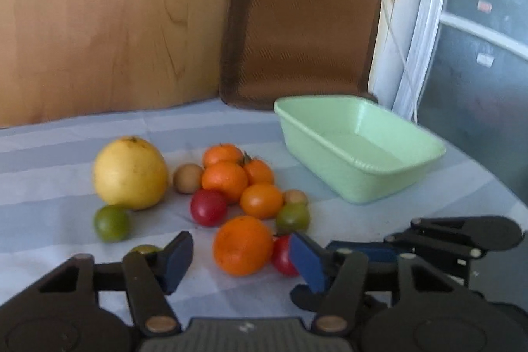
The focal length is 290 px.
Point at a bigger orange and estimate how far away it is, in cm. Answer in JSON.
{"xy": [244, 246], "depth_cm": 17.4}
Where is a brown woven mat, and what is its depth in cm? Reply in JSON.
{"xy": [301, 36], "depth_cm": 48.4}
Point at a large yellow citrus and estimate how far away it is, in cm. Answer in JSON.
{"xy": [130, 173], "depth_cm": 20.4}
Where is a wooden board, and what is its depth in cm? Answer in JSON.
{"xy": [64, 12], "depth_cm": 28.7}
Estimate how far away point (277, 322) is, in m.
0.06
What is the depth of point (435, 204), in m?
0.29
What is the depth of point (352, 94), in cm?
60.8
